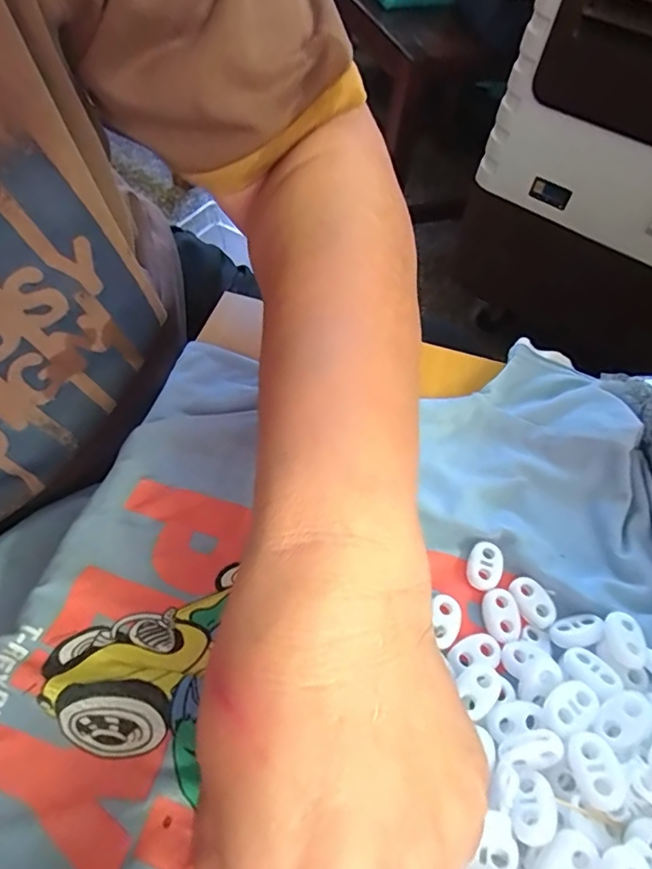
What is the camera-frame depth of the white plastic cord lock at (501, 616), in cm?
22.0
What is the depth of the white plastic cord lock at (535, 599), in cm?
22.5
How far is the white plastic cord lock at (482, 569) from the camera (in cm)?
23.2
